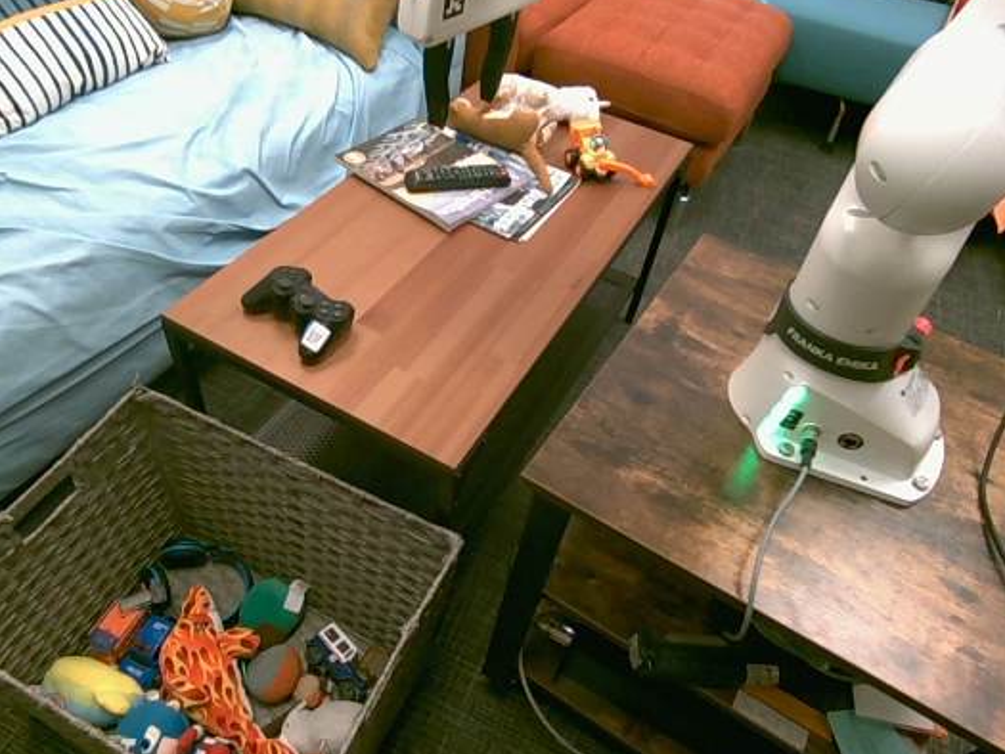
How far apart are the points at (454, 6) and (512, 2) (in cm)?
9.8
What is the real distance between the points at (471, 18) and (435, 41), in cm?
5.3
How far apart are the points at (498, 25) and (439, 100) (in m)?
0.104
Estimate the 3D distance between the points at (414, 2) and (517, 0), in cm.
14.8
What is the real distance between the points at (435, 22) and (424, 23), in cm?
1.3
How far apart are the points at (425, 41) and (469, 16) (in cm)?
6.2
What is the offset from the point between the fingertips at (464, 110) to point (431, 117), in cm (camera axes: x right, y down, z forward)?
-3.3, 1.9, -3.1
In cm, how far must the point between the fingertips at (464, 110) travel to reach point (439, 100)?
6.1
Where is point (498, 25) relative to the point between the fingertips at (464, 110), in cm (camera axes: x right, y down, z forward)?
3.5, -7.3, -3.4
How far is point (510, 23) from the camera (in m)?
0.763
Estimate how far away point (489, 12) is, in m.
0.709
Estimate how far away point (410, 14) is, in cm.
64.7
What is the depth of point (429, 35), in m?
0.654
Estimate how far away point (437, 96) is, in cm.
73.9
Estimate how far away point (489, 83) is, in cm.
80.6
